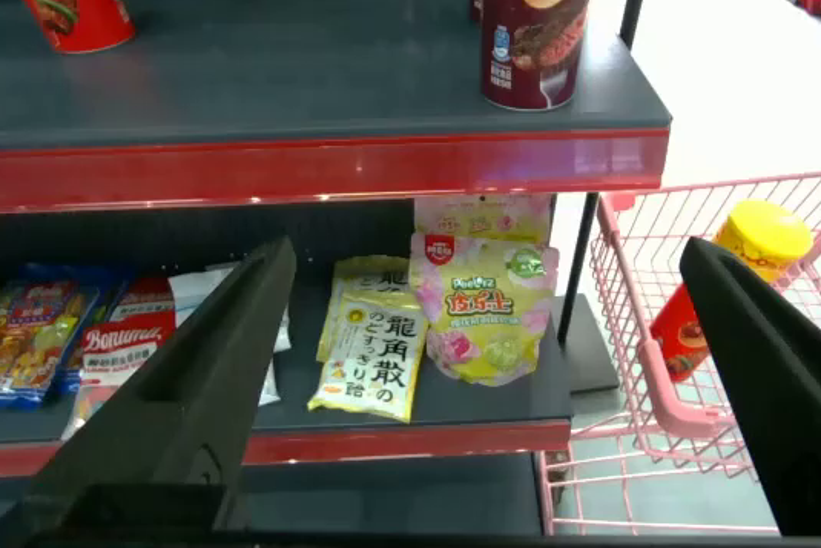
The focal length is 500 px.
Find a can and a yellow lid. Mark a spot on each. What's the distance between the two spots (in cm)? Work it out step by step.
Can: at (531, 23), depth ≈ 29.5 cm
Yellow lid: at (766, 224), depth ≈ 42.6 cm
Gap in the image plane ≈ 24.8 cm
Depth gap = 42.6 - 29.5 = 13.1 cm
Total distance = √(gap in the image plane² + depth gap²) = √(24.8² + 13.1²) = 28.0 cm
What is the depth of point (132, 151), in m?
0.33
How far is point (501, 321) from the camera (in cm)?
60.7
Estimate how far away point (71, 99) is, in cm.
36.9
